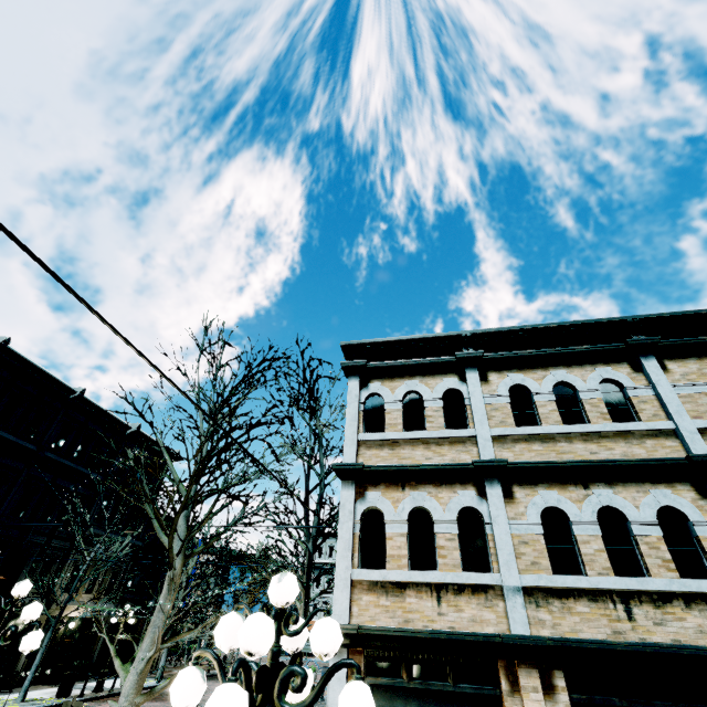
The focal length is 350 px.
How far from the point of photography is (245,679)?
2.21 meters

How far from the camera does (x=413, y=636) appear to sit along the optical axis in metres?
5.94

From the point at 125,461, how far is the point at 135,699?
391cm

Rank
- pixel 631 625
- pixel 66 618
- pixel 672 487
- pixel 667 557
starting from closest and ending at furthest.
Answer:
1. pixel 631 625
2. pixel 667 557
3. pixel 672 487
4. pixel 66 618

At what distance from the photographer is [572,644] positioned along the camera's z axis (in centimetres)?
551

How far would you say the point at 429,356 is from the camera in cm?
955

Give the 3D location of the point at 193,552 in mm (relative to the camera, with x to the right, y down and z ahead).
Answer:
(-3355, 4191, 7430)

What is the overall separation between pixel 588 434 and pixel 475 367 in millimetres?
2739

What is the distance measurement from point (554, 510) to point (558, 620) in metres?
1.81

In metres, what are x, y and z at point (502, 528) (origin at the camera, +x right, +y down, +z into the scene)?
(2.80, 3.30, 6.66)

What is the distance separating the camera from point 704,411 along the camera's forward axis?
737cm

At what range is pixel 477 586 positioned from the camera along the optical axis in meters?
6.34

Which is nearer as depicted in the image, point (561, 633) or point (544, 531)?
point (561, 633)

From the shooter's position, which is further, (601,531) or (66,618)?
(66,618)

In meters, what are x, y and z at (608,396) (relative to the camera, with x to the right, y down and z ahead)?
(5.86, 0.98, 8.13)

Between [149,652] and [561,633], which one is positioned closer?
[561,633]

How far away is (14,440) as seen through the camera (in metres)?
18.8

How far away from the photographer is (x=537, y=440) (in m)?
7.68

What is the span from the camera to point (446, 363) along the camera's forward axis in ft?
30.3

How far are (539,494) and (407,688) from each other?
4096 mm

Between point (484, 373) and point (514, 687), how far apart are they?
5.85m

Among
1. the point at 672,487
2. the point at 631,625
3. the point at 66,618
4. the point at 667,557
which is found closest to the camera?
the point at 631,625

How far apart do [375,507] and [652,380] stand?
22.1 feet
